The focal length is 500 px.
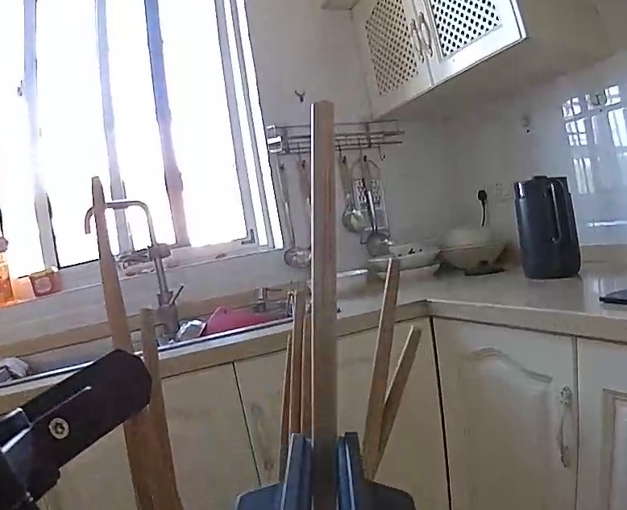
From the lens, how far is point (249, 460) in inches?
35.17

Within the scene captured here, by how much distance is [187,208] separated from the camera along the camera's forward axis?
155.8cm

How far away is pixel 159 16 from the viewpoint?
153.0 cm

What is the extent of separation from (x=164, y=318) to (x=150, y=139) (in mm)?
611

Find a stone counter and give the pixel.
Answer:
[523, 302]

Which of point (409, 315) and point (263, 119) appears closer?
point (409, 315)

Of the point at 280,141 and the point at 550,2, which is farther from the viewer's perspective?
the point at 280,141

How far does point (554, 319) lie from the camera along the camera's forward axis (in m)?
0.703

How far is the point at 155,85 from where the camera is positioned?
1.525 m

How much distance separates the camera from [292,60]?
1.587 m

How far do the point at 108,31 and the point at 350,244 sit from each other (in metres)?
1.113

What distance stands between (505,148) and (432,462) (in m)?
1.022

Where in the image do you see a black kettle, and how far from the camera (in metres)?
(547,227), 1.019 metres

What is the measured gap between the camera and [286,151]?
1552mm

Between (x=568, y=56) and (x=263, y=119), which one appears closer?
(x=568, y=56)

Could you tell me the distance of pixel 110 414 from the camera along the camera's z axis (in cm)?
11.7

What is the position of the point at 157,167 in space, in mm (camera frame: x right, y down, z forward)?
(-497, -290, 1532)

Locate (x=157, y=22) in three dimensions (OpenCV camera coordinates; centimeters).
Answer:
(-53.1, -81.2, 152.7)

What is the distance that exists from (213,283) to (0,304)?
26.04 inches
